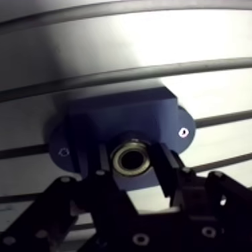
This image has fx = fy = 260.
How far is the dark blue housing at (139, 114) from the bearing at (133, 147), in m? 0.023 m
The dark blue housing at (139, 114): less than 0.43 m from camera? yes
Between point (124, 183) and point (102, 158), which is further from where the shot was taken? point (124, 183)
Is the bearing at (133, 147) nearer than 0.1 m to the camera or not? no
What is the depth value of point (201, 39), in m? 0.183 m
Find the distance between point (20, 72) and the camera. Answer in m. 0.168 m
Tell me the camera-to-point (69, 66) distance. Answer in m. 0.174 m
